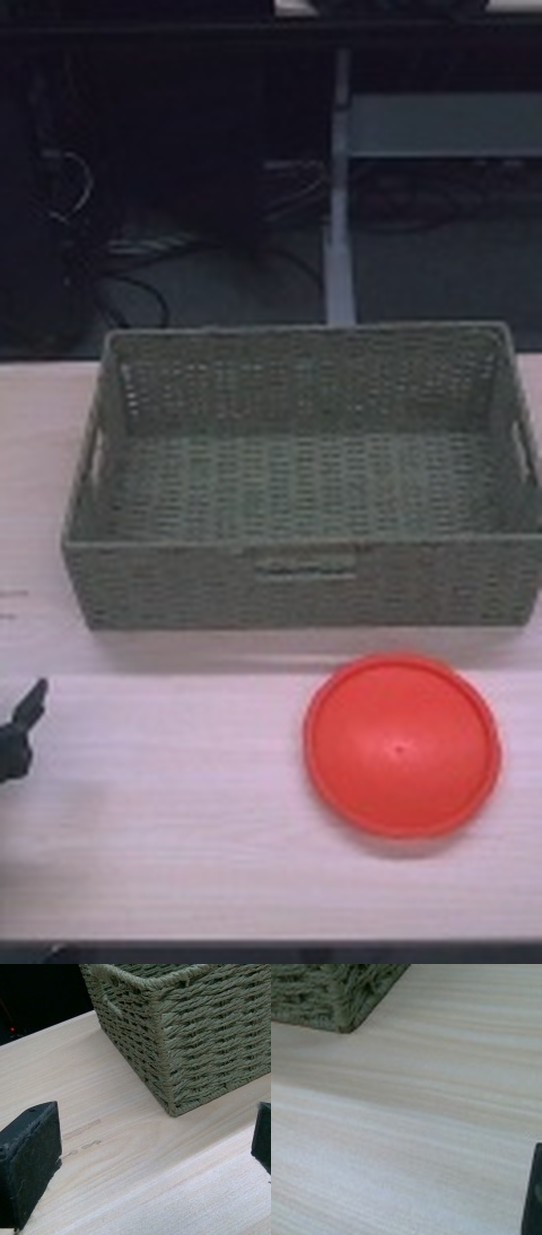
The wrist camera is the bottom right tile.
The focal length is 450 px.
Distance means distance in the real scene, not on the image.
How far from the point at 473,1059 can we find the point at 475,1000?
0.05m

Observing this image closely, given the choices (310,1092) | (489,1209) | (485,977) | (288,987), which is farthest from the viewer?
(485,977)

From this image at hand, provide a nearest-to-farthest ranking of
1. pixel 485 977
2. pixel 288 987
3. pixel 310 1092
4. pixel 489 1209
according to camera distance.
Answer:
pixel 489 1209 → pixel 310 1092 → pixel 288 987 → pixel 485 977

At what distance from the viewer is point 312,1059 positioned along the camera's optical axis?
0.24 metres

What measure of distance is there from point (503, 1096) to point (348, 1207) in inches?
3.18

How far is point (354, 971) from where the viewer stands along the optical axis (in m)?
0.24

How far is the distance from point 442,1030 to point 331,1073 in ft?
0.20

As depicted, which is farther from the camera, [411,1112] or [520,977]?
[520,977]

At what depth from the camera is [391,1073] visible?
219 mm

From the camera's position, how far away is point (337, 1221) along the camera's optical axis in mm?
165

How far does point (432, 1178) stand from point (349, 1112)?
5.3cm

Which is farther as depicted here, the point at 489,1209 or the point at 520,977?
the point at 520,977

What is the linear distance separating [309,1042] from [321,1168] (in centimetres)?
8.9

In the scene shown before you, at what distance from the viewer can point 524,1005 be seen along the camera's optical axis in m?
0.24

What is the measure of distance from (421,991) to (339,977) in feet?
0.18

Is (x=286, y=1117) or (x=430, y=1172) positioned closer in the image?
(x=430, y=1172)

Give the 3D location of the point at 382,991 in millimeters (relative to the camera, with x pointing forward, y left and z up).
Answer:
(264, 15, 62)

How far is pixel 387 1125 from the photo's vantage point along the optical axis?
0.643ft

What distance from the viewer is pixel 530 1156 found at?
176 mm

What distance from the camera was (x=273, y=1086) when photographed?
22.6 cm

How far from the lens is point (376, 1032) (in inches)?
9.58

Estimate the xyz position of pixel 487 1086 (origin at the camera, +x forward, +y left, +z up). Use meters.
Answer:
(0.204, -0.034, 0.005)

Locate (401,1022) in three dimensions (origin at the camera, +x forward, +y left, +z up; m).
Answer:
(0.246, 0.004, 0.041)
